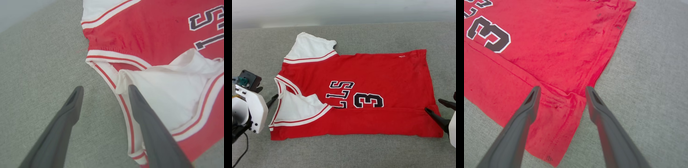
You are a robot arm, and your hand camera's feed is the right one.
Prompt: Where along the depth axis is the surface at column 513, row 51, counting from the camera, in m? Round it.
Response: about 0.16 m

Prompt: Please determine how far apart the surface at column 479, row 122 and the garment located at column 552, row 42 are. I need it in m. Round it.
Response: about 0.15 m

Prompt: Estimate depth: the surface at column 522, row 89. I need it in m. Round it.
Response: about 0.15 m

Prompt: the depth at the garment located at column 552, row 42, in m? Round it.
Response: about 0.17 m

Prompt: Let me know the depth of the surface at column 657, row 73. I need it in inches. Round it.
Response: about 7 in

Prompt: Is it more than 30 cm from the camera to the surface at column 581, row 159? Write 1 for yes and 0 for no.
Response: 0

